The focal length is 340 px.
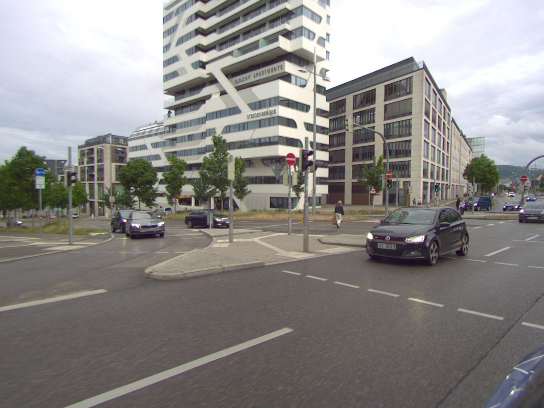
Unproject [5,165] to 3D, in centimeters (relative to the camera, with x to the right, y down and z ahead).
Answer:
(-3320, -463, 4018)

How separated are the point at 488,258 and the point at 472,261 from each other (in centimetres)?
93

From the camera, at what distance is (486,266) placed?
828cm

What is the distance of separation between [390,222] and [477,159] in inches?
2221

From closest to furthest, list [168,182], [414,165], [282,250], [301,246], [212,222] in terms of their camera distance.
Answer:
[282,250] < [301,246] < [212,222] < [168,182] < [414,165]

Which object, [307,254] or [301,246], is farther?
[301,246]

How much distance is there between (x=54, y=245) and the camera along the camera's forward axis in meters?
12.5

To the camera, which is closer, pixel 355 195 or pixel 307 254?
pixel 307 254

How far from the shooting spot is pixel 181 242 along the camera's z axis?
13510 millimetres

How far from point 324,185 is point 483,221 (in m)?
40.6

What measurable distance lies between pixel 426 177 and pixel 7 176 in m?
60.6

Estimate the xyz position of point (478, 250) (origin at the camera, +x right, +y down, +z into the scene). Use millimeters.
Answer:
(6316, 1380, 10755)

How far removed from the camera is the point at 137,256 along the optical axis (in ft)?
29.9

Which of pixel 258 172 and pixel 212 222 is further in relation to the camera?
pixel 258 172

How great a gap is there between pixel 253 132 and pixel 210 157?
22601 millimetres

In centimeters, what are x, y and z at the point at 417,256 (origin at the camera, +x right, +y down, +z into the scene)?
(346, 121, 828)

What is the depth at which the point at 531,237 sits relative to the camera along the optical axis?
570 inches

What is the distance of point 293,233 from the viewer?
16110mm

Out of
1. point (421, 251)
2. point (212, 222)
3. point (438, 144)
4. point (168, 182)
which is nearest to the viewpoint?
point (421, 251)

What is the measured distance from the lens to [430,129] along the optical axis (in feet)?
209

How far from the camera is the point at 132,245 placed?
12.6 m

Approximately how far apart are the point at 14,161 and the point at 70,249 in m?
29.2

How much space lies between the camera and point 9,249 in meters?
11.1
